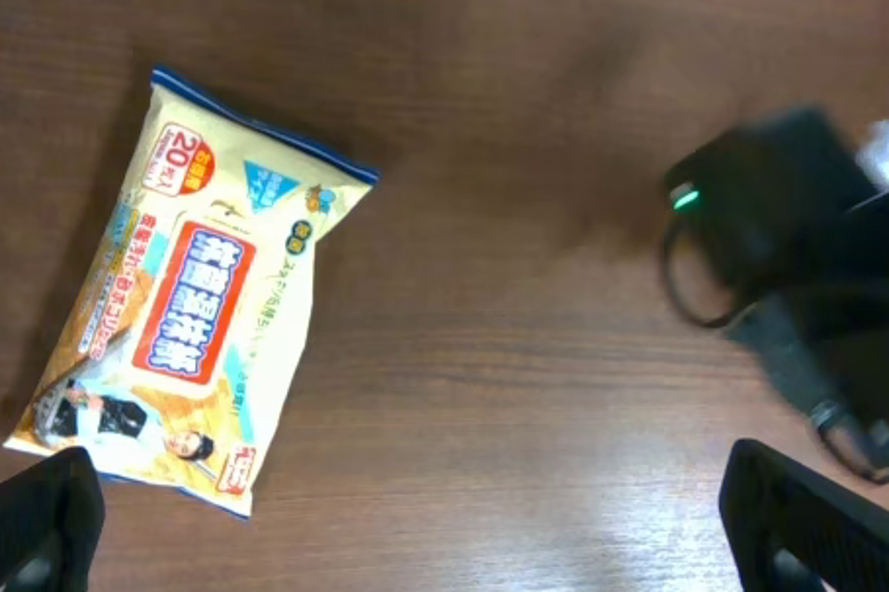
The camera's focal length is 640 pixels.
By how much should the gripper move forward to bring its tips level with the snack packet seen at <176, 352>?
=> 21.6 cm or so.
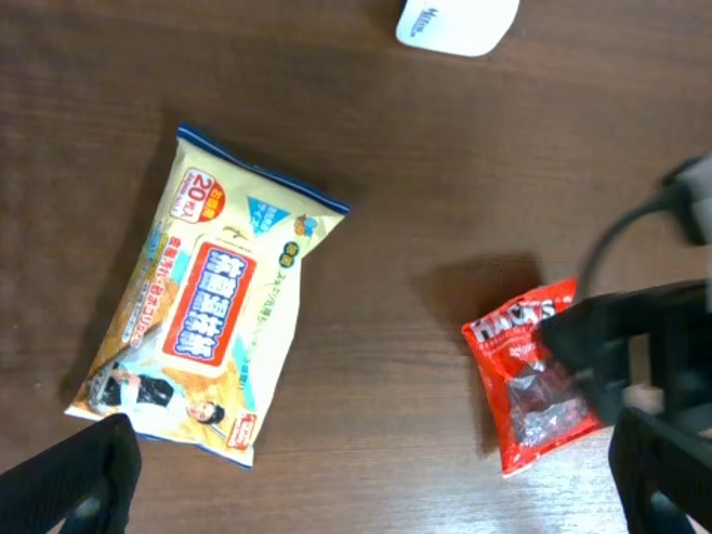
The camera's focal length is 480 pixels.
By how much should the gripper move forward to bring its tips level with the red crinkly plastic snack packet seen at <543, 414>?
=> 23.3 cm or so.
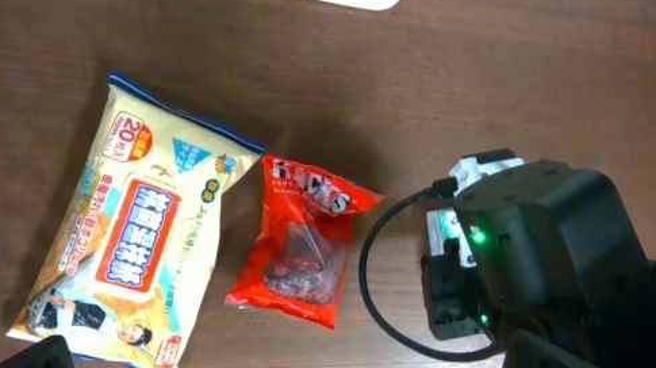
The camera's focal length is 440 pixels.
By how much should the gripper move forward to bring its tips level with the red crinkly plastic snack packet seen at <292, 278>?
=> 22.7 cm or so.
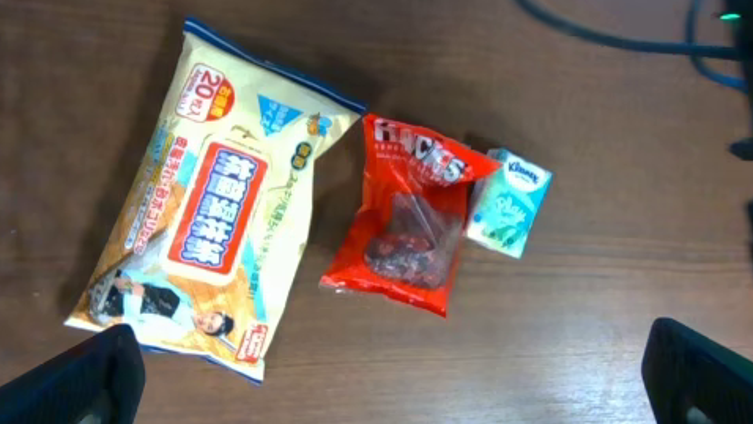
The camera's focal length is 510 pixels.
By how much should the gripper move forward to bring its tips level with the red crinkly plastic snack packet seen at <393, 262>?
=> 22.5 cm or so.
